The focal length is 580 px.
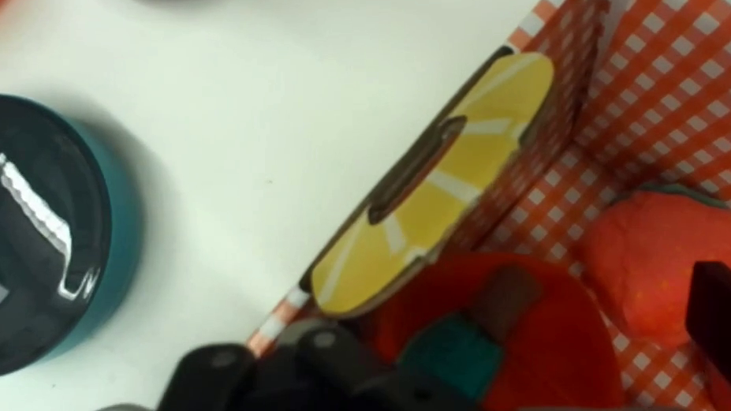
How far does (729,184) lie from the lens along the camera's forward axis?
0.18m

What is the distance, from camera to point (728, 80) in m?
0.15

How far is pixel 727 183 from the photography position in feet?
0.58

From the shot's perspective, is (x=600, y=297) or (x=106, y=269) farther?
(x=106, y=269)

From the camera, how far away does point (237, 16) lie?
0.27 metres

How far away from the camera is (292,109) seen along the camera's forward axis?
0.862ft

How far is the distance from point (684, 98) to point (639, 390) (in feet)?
0.38

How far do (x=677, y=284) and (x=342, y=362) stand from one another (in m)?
0.13

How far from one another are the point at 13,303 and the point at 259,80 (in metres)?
0.13

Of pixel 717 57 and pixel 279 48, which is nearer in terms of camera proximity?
pixel 717 57

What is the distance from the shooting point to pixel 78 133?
0.24 meters

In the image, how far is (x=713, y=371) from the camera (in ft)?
0.66

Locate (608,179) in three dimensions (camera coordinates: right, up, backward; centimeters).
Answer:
(9.8, 1.1, -22.6)

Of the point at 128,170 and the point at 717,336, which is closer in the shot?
the point at 717,336

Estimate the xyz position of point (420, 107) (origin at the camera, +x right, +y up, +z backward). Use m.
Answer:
(0.025, 0.043, -0.255)

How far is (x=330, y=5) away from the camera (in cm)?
26.6

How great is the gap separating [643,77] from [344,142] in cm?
12.9

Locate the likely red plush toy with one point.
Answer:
(570,347)
